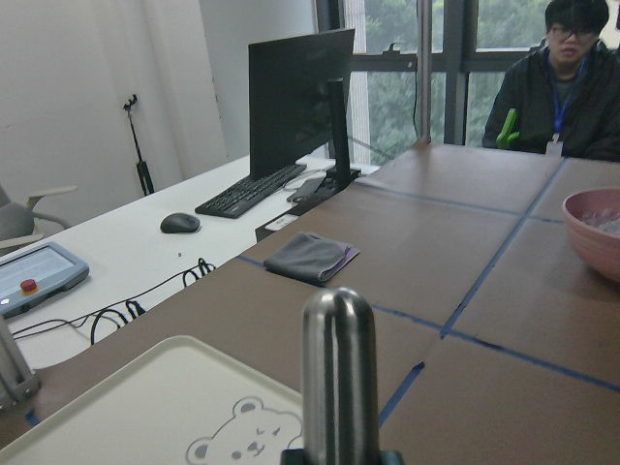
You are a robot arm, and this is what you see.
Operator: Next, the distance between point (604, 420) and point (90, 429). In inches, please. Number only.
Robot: 20.0
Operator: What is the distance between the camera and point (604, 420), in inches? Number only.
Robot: 16.1
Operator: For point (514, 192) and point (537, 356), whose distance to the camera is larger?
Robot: point (514, 192)
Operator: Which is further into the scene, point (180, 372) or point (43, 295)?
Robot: point (43, 295)
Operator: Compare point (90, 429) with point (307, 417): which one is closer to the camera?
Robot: point (307, 417)
